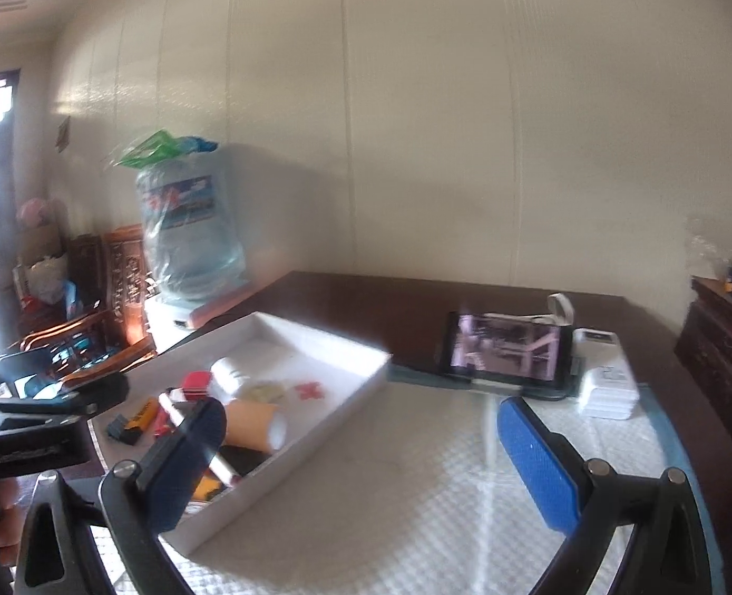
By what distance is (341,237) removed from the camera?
81.6 centimetres

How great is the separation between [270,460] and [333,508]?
63 millimetres

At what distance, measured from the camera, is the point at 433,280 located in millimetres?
737

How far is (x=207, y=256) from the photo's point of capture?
0.78 metres

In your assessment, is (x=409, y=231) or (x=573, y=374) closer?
(x=573, y=374)

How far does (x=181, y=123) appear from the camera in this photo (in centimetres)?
86.4

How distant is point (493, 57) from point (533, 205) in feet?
1.15

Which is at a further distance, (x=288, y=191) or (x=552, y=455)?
(x=288, y=191)

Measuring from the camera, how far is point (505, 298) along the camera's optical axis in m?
0.62

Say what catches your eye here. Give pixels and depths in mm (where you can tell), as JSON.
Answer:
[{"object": "white quilted mat", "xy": [418, 526], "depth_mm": 195}, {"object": "tray", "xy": [365, 368]}]

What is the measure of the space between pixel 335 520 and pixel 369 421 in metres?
0.12

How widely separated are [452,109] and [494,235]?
11.77 inches

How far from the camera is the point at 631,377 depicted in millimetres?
267

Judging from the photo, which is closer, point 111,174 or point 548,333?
point 548,333

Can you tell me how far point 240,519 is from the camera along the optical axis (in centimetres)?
19.8

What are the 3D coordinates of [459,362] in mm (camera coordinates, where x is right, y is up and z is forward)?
(108, -75, 361)

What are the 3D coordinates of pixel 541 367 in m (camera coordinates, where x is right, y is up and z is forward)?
(0.194, -0.077, 0.316)

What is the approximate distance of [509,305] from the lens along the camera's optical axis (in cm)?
58.6
